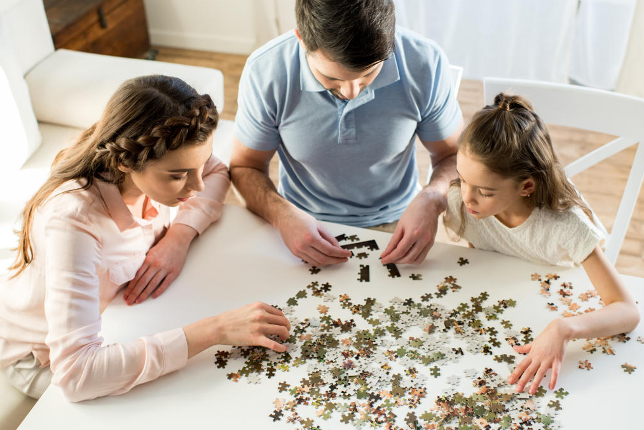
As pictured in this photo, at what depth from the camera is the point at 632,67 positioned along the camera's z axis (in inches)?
141

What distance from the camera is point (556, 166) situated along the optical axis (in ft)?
5.04

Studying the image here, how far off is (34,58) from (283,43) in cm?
160

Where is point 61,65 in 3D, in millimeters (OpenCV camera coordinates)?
(-1157, -666, 2831)

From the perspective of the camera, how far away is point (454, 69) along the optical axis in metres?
2.15

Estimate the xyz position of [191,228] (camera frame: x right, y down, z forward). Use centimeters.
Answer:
(-34, 4, 166)

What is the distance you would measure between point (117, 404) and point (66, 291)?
0.25 m

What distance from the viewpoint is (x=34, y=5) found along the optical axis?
9.14ft

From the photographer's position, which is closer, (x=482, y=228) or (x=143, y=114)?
(x=143, y=114)

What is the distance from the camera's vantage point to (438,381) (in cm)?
133

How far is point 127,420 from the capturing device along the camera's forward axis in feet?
4.12

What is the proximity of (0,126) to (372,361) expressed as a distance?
171 cm

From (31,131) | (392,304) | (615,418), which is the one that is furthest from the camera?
(31,131)

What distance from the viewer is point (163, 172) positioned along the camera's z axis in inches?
55.9

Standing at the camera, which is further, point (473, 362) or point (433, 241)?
point (433, 241)

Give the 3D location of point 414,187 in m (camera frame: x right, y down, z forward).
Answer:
(0.31, -0.09, 2.19)

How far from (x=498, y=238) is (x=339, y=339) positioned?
20.3 inches

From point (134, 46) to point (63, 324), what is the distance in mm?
3235

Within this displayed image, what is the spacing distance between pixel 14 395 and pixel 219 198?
0.80 metres

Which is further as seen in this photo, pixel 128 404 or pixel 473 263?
pixel 473 263

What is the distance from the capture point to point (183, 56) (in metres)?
4.32

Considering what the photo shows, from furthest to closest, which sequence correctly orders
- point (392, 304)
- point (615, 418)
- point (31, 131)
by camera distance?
1. point (31, 131)
2. point (392, 304)
3. point (615, 418)

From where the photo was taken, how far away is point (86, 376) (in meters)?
1.26
